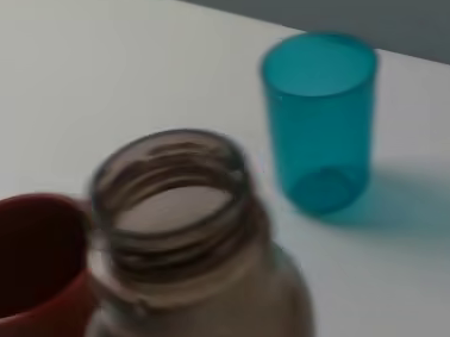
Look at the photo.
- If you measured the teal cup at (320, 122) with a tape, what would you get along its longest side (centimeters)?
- 11 centimeters
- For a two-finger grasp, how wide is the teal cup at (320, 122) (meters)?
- 0.06 meters
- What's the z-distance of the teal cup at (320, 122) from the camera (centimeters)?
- 40 centimeters
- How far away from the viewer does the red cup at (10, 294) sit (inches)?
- 14 inches
